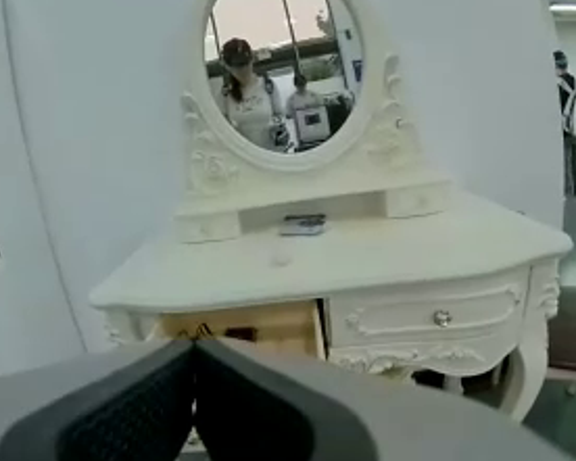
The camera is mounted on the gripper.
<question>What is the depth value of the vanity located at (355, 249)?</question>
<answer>27.2 inches or so.</answer>
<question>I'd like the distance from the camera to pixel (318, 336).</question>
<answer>About 23.8 inches from the camera.</answer>
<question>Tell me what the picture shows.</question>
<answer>A gripper is in front of an ornate cream-white dressing table with an open drawer on the left, a small item on its top, and a mirror reflecting people.</answer>
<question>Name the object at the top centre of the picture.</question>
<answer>It is an oval mirror in a cream-white frame.</answer>
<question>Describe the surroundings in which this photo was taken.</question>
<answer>It is an indoor space with plain white walls.</answer>
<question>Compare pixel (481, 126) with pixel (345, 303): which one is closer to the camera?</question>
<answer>The nearer one is pixel (345, 303).</answer>
